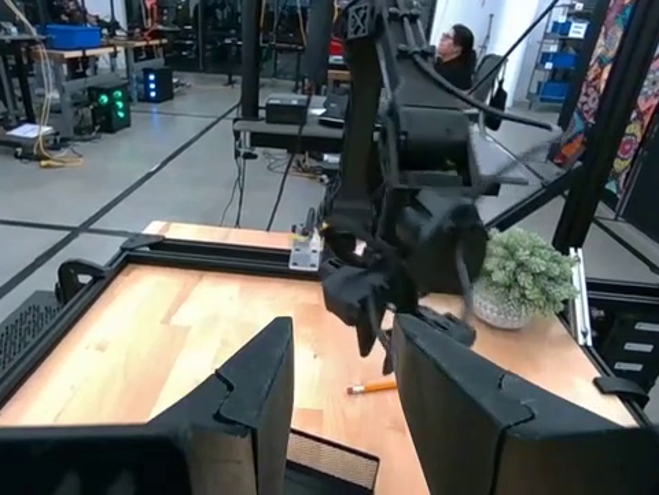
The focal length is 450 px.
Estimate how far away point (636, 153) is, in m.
3.21
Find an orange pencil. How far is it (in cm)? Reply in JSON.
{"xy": [382, 385], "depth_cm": 54.5}
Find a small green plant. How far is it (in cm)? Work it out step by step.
Location: (525, 279)
Opposite edges: (520, 310), (541, 236)
Size in the image = √((541 − 520)² + (310 − 236)²) = 77 px
True size ≈ 11.2 cm
Distance from the camera = focal length × true size / size in the image = 450 × 11.2 / 77 = 65.5 cm
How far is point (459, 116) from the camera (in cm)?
38.2
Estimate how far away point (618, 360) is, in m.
0.76
